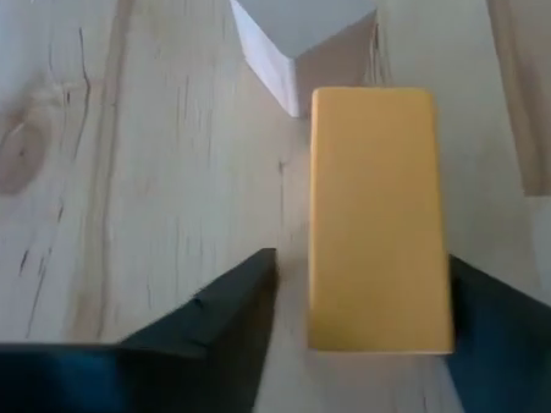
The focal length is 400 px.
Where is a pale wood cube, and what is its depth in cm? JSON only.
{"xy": [298, 32], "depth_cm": 9.9}
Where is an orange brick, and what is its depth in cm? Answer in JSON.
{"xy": [379, 215], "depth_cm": 8.1}
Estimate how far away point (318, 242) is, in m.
0.079
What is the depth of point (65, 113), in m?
0.128
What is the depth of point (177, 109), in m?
0.129
